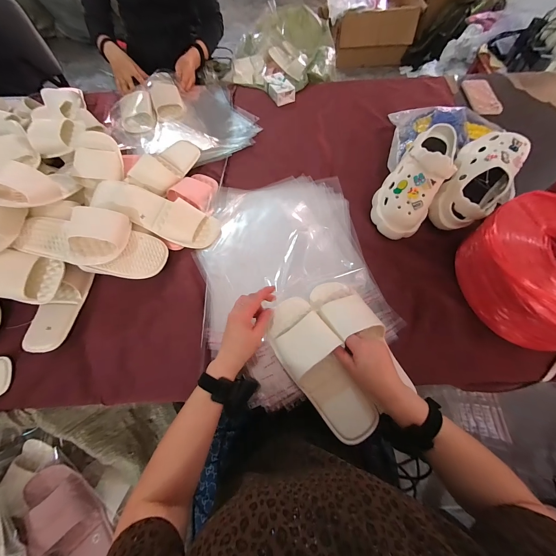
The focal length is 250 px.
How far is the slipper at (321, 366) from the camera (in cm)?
46.8
